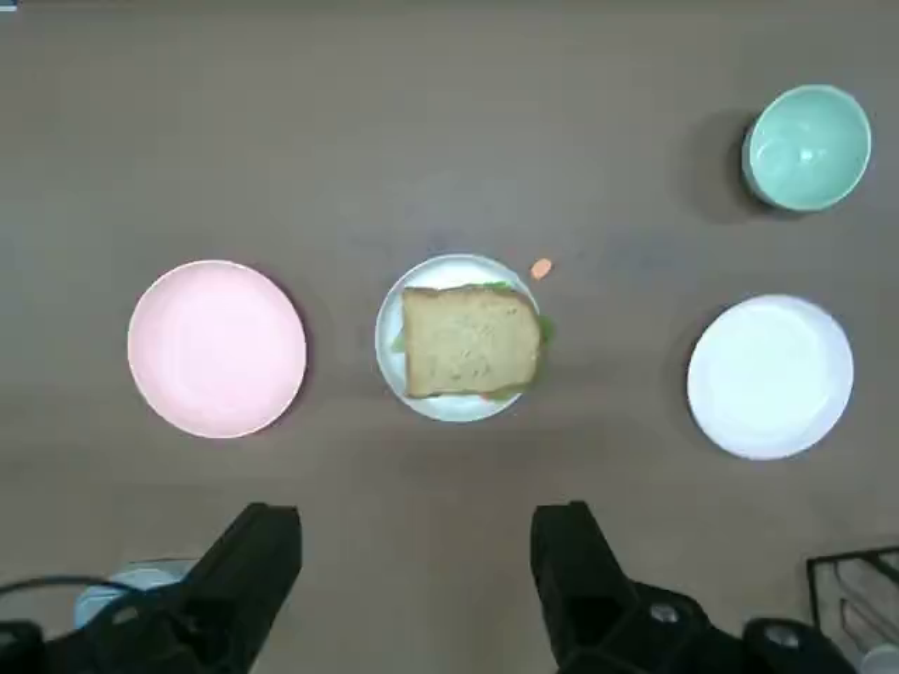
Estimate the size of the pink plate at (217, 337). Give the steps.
Actual size: about 19.6 cm
Edge pixels: (128, 348), (305, 348)
Size in the image = 305 - 128 = 177 px
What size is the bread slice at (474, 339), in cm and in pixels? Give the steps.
Actual size: about 13.8 cm
Edge pixels: (405, 343), (540, 336)
Size in the image = sqrt((540 - 405)^2 + (343 - 336)^2) = 135 px
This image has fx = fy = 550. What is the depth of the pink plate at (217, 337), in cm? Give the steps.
Depth = focal length * actual size / size in the image = 550 * 19.6 / 177 = 60.9 cm
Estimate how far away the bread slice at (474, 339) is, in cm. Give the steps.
Depth = focal length * actual size / size in the image = 550 * 13.8 / 135 = 56.2 cm
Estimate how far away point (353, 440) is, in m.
0.634
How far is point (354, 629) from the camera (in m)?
0.662
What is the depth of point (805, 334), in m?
0.605
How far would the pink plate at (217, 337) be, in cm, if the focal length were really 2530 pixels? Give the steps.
Depth = focal length * actual size / size in the image = 2530 * 19.6 / 177 = 280.2 cm
